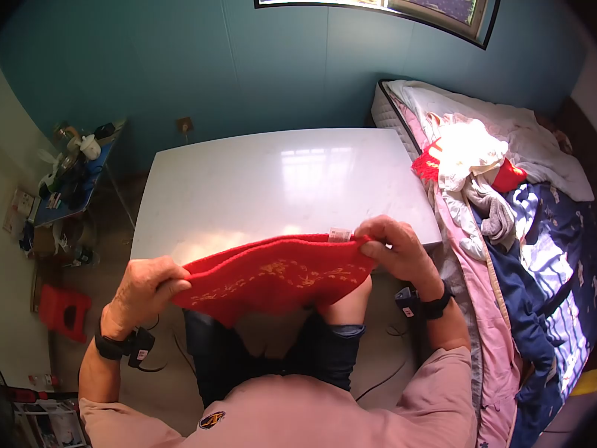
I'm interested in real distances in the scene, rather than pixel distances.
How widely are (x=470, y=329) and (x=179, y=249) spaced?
0.84 meters

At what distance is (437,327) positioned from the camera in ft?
0.97

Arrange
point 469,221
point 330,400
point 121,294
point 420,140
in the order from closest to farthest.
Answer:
1. point 121,294
2. point 330,400
3. point 469,221
4. point 420,140

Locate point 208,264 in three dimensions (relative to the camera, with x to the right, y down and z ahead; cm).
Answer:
(-11.6, 5.3, 27.7)

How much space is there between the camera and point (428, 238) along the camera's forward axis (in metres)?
0.60

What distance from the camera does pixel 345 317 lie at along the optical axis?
0.49m

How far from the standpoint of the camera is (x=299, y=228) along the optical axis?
616 millimetres

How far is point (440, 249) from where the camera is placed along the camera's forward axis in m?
0.62

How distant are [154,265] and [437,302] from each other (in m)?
0.40

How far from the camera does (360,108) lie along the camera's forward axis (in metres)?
1.04

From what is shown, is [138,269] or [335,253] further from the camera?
[335,253]

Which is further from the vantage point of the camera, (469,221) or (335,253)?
(469,221)

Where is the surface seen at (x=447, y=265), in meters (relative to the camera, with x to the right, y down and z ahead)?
(0.449, 0.122, 0.574)

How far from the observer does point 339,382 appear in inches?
17.80

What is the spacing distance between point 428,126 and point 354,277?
2.133ft

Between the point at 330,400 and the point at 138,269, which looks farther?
the point at 330,400

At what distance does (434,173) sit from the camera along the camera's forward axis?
23.37 inches

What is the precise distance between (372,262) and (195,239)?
1.624 ft

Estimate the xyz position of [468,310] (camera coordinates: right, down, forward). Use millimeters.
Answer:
(474, 234, 469)

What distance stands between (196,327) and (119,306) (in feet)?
1.01

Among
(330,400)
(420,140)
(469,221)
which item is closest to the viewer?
(330,400)

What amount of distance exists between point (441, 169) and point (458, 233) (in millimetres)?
195

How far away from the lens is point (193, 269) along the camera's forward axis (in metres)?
0.28
